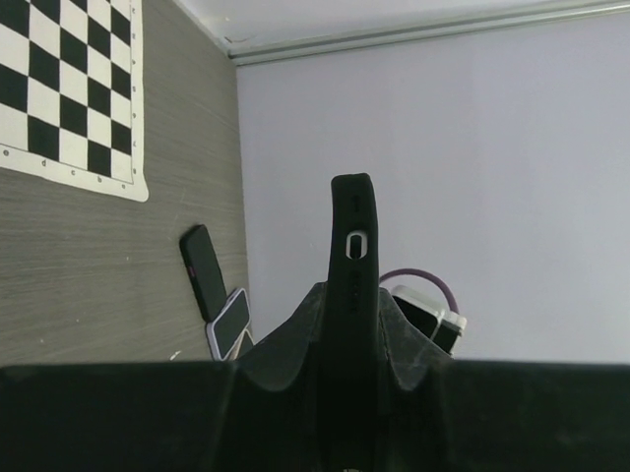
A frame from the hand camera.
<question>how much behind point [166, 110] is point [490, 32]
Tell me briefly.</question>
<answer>By about 179 millimetres.</answer>
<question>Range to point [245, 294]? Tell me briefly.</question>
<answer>854 millimetres.</answer>
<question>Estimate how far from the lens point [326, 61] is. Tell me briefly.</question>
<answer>Somewhere near 912 millimetres.</answer>
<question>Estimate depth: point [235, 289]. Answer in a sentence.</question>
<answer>It's 831 millimetres away.</answer>
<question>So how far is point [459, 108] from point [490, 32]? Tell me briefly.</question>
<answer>Best guess: 168 millimetres.</answer>
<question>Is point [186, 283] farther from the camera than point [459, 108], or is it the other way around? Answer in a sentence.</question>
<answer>Point [459, 108] is further.</answer>
